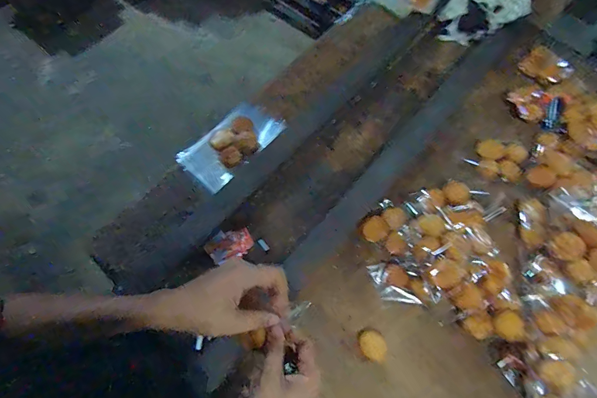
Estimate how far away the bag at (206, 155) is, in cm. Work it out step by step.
Edge pixels: (193, 177), (266, 112)
Actual size ≈ 22.1 cm
Size in pixels = √((266 - 193)² + (177 - 112)²) = 98 px
Focal length ≈ 340 px
Depth = focal length × actual size / size in pixels = 340 × 22.1 / 98 = 76.7 cm
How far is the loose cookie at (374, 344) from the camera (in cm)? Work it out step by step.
Edge pixels: (372, 329), (372, 361)
Actual size ≈ 5.8 cm
Size in pixels = 361 - 329 = 32 px
Depth = focal length × actual size / size in pixels = 340 × 5.8 / 32 = 61.6 cm
